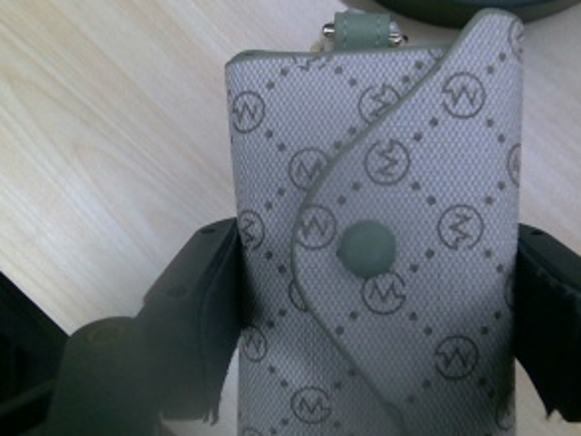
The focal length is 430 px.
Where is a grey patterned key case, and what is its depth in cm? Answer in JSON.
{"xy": [381, 253], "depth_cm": 7.6}
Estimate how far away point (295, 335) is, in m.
0.083
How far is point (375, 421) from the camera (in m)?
0.082
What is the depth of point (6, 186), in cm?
19.0
